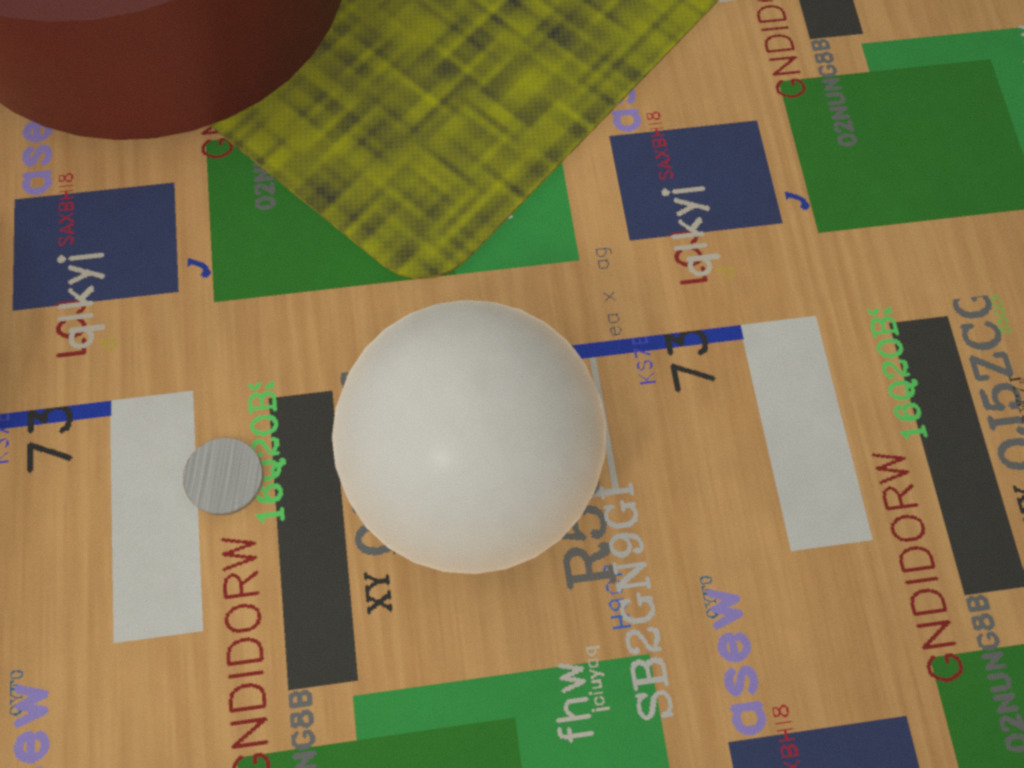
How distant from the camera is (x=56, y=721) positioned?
0.239 meters

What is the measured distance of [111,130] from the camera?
0.283m

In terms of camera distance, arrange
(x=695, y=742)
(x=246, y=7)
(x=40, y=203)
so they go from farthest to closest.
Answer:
(x=40, y=203) > (x=246, y=7) > (x=695, y=742)

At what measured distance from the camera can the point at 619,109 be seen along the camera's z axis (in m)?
0.296

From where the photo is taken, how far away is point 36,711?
239 millimetres

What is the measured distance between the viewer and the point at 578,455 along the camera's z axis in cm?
21.4

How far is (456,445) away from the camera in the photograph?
204 millimetres

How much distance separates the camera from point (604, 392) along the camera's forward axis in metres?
0.268

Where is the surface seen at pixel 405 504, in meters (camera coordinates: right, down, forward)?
(-0.021, 0.023, 0.209)

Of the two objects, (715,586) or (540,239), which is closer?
(715,586)

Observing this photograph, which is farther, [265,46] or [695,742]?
[265,46]

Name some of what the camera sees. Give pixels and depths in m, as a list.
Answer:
- ball (469, 437): 0.204 m

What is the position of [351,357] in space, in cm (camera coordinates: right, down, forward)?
(-4.0, -0.7, 27.0)

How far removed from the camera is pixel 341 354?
0.885 ft

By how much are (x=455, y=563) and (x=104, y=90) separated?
0.487 feet

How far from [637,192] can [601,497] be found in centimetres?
8.4

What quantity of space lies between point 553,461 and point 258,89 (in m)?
0.143

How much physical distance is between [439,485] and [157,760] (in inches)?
3.72
